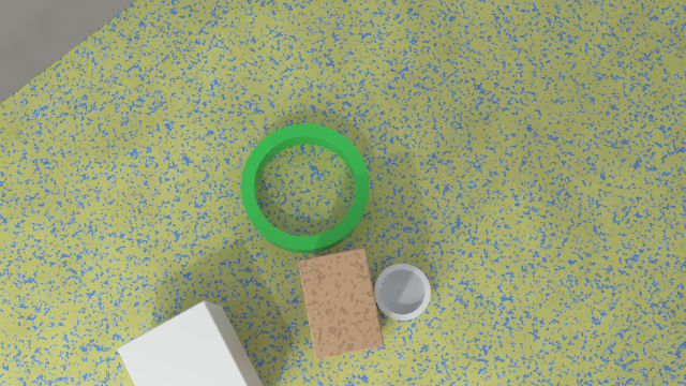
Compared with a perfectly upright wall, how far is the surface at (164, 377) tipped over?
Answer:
90 degrees
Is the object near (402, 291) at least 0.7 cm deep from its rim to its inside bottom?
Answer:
Yes
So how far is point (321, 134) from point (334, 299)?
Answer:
16.4 cm
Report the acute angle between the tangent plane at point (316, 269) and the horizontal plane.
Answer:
0 degrees
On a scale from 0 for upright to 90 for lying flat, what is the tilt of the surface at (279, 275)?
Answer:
90 degrees
